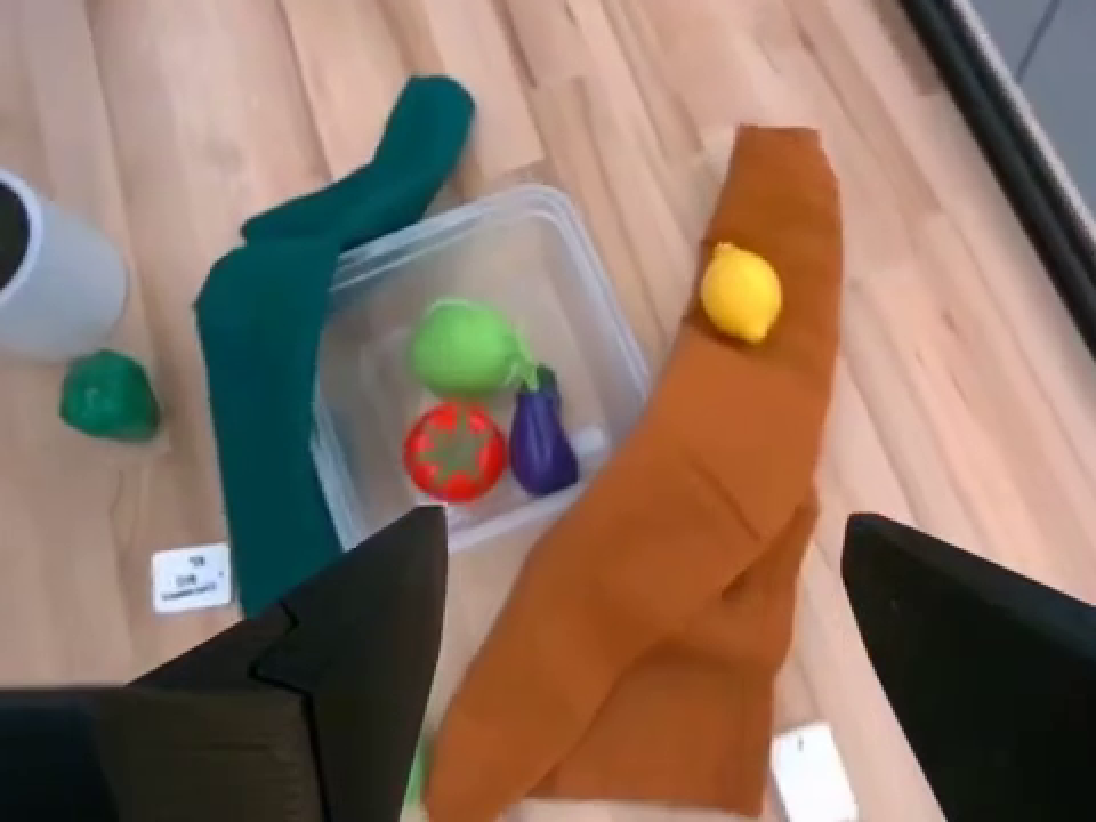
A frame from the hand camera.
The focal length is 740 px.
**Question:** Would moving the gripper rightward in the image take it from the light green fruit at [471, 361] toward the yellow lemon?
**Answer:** yes

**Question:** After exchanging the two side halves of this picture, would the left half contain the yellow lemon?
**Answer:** yes

